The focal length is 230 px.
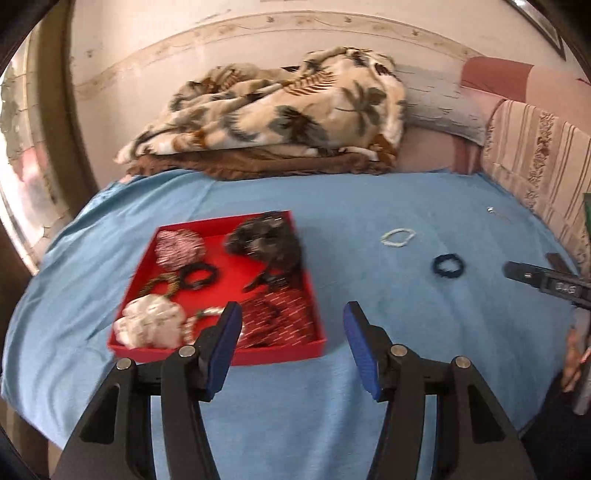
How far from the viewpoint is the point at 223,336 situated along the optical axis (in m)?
0.084

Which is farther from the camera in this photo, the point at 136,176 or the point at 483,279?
the point at 136,176

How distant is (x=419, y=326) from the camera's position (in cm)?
22.7

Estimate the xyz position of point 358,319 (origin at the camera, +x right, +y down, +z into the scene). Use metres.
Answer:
(0.029, 0.032, 0.096)

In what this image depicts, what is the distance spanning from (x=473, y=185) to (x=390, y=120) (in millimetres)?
348

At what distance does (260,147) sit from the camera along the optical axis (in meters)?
0.554

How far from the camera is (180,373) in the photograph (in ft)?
0.195

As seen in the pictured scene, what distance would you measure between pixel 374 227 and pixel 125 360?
0.393 meters

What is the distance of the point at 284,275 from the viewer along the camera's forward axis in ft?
0.829

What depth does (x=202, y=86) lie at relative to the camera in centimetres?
63.9

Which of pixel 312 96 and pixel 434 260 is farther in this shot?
pixel 312 96

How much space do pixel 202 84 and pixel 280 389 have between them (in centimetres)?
92.6

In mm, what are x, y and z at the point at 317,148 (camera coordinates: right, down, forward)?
(61, -257, 545)

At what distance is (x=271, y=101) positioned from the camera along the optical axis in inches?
19.84

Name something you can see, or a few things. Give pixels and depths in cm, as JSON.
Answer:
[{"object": "cardboard tray", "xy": [207, 225], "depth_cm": 35.9}]

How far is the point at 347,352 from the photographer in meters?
0.211

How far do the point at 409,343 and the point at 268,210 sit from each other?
34.0 cm

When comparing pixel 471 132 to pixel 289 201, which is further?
pixel 471 132
